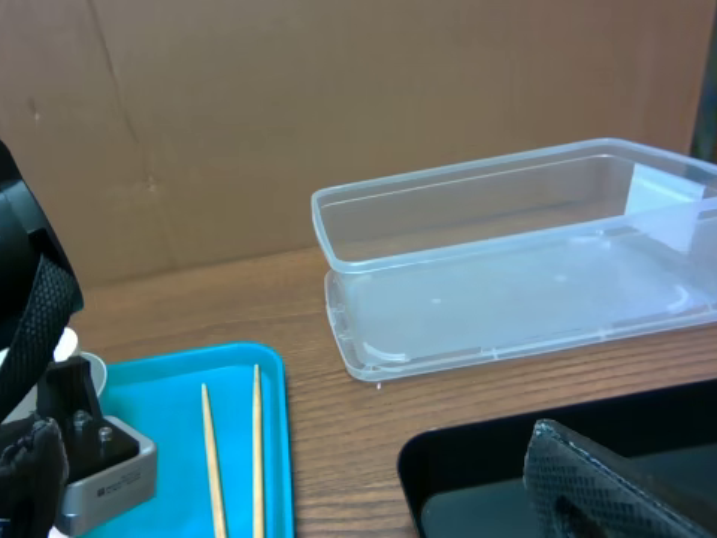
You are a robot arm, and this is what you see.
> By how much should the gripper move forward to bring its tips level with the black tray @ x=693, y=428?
~14.2 centimeters
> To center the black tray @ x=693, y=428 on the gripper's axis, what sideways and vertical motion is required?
right by 22.9 centimeters, then down by 12.7 centimeters
